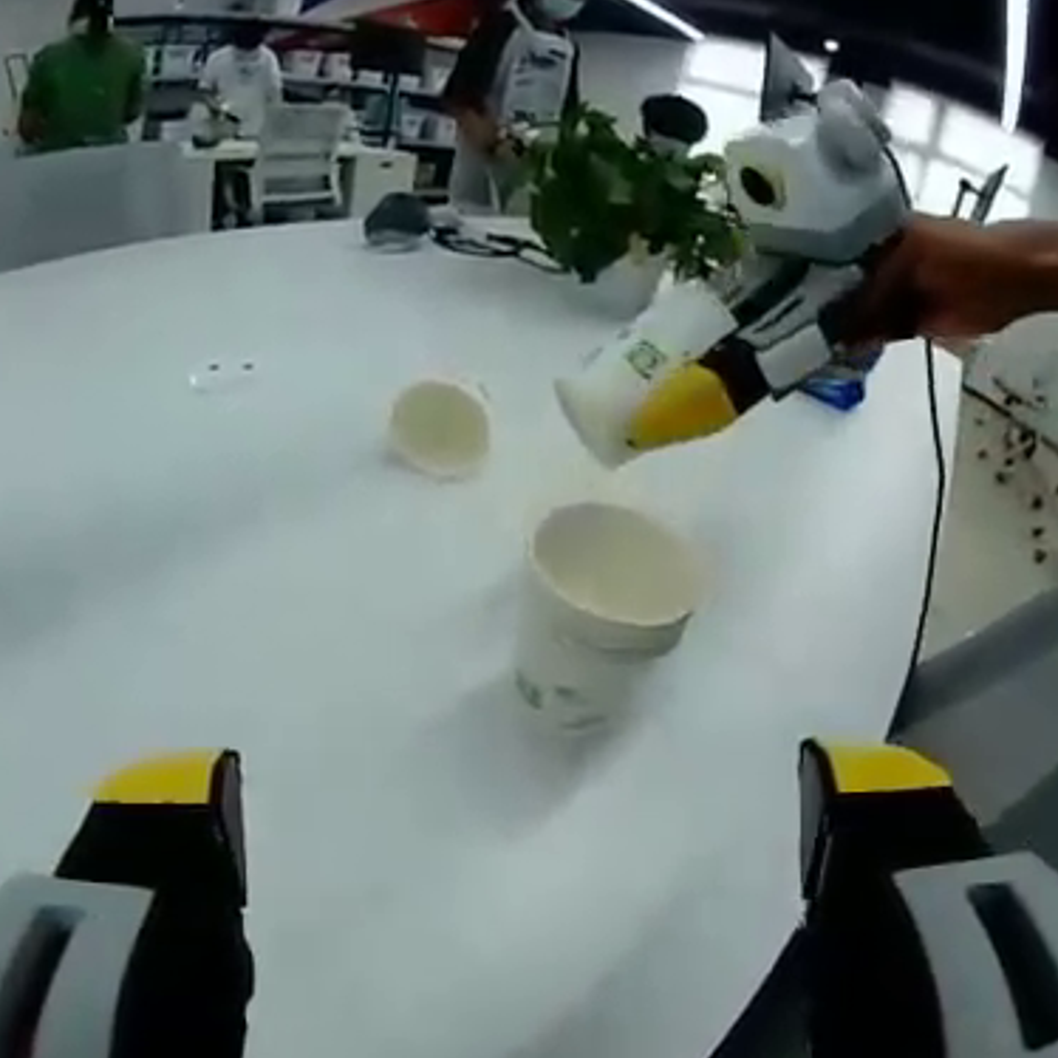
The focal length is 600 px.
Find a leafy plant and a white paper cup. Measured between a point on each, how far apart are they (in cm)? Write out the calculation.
Leafy plant: pixel (609, 193), depth ≈ 71.7 cm
White paper cup: pixel (434, 420), depth ≈ 42.6 cm
Offset in the image plane ≈ 37.4 cm
Depth offset = 71.7 − 42.6 = 29.1 cm
Distance = √(offset in the image plane² + depth offset²) = √(37.4² + 29.1²) = 47.4 cm
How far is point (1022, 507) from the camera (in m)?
2.688
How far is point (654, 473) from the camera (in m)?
0.504
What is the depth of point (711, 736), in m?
0.286
